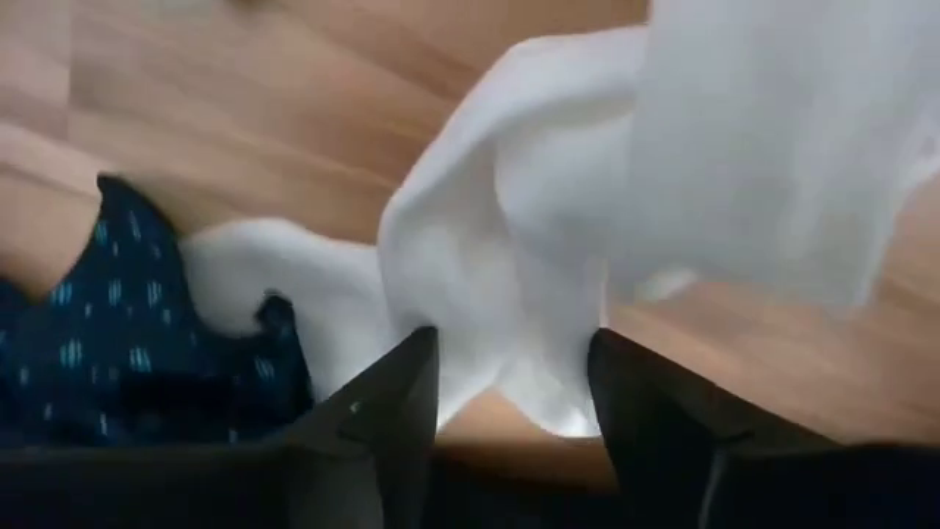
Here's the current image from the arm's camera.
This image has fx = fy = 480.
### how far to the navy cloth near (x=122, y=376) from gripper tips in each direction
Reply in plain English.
Head 3.6 inches left, 0.2 inches down and 0.2 inches back.

